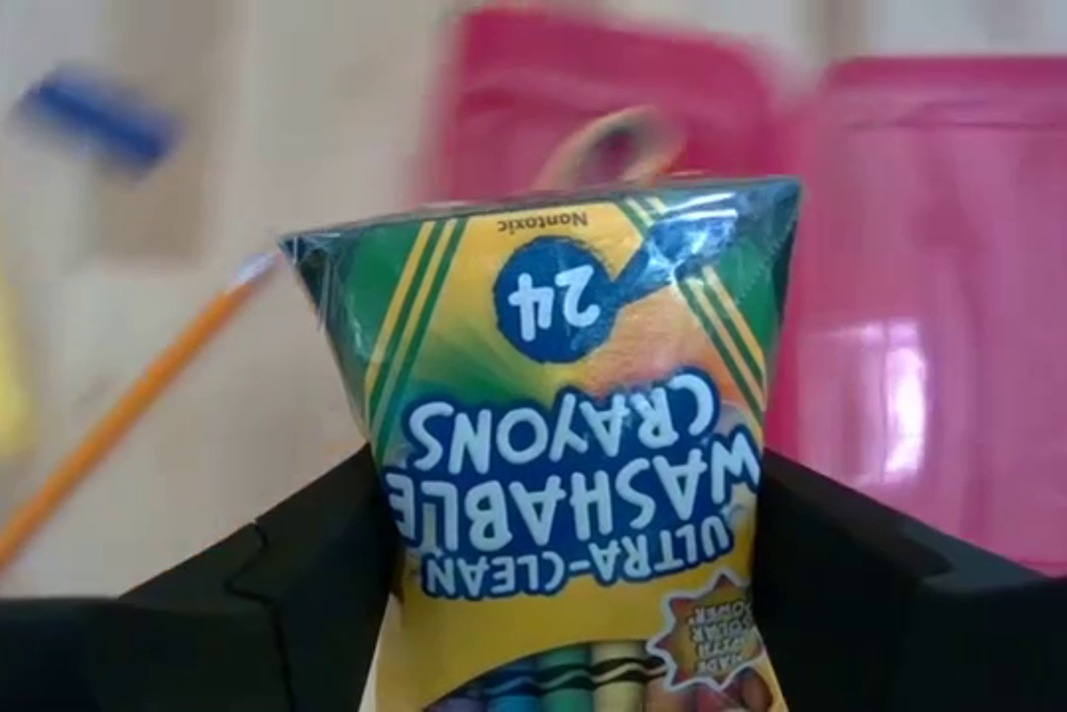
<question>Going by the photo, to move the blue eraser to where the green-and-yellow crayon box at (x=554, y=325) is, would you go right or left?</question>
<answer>Right.</answer>
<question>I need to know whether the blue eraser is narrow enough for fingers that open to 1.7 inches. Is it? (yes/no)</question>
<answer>Yes.</answer>
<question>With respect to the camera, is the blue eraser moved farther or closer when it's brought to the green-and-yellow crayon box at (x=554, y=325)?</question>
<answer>Closer.</answer>
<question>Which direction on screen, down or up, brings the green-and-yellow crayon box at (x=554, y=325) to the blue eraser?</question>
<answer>Up.</answer>
